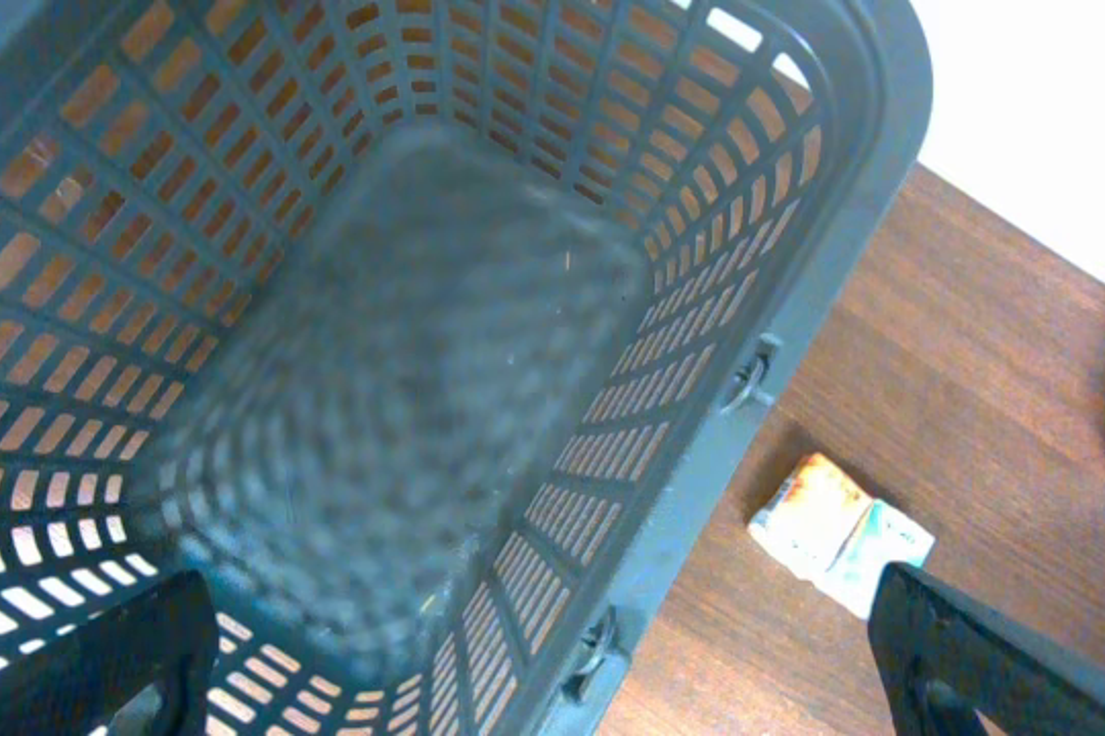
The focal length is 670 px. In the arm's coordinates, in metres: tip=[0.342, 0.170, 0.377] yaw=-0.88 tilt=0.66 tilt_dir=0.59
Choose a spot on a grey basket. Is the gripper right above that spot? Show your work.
Grey basket: pixel (48, 152)
Spot straight below the gripper: (503, 525)
Gap right in the picture ≈ -0.193 m
Gap up in the picture ≈ 0.154 m
Picture right, in the arm's axes = (cos(yaw), sin(yaw)) = (cos(-0.88), sin(-0.88)) = (0.637, -0.771)
Picture up, in the arm's axes = (-sin(yaw), cos(yaw)) = (0.771, 0.637)
Move = gap right × picture right + gap up × picture up = -0.193 × (0.637, -0.771) + 0.154 × (0.771, 0.637) = (-0.004, 0.247) m
Goal = tip + move = (0.342, 0.170) + (-0.004, 0.247) = (0.338, 0.417) m
Distance to move = √((-0.004)² + 0.247²) = 0.247 m
Lined up (within 0.02 m)? 0.247 ≥ 0.02, so no
